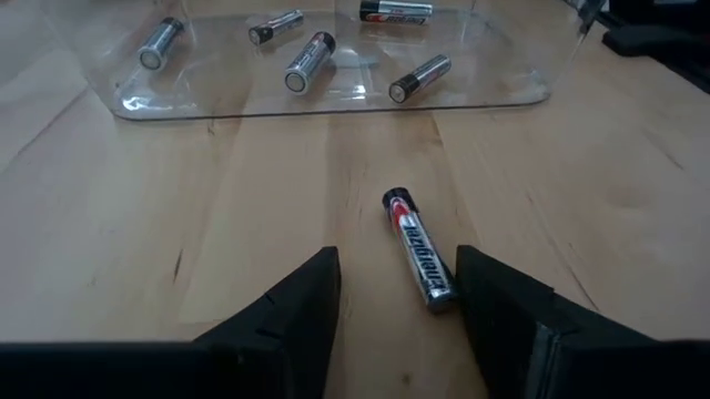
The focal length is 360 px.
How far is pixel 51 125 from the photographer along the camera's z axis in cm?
15.3

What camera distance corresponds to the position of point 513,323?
7.1cm

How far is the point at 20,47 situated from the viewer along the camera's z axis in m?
0.199

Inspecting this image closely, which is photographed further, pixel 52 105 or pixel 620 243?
pixel 52 105

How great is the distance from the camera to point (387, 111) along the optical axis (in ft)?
0.540

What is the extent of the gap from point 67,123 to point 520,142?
0.198 meters

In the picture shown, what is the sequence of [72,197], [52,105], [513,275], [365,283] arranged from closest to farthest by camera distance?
1. [513,275]
2. [365,283]
3. [72,197]
4. [52,105]

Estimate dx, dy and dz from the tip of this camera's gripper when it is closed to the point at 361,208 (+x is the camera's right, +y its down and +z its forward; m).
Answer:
(-0.009, -0.017, 0.022)

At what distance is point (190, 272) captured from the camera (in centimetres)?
10.9

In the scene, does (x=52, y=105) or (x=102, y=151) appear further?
(x=52, y=105)

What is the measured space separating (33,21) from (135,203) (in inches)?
7.49

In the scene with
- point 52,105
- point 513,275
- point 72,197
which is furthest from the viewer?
point 52,105

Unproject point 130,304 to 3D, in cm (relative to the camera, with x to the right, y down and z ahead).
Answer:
(-6.5, 2.9, 10.2)

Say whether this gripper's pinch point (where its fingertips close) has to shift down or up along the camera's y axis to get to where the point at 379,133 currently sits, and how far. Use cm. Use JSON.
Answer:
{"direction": "up", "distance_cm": 4.9}

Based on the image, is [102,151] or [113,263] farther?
[102,151]

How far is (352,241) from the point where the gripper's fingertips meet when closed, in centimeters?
1.7

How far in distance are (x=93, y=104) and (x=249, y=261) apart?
11.6 cm

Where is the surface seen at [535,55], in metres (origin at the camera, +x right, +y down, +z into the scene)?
(0.086, -0.071, 0.172)

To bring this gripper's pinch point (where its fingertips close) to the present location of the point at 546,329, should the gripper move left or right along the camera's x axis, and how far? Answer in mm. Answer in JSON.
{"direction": "right", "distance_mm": 22}

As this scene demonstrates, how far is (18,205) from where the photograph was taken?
125 mm

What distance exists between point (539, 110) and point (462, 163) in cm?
5.4

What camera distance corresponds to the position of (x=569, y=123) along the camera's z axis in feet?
0.545

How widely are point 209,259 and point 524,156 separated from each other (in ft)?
0.428

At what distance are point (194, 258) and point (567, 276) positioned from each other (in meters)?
0.117

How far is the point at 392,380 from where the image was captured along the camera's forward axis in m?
0.088

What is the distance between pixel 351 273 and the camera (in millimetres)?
111

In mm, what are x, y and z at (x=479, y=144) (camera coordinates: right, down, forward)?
(53, -25, 156)
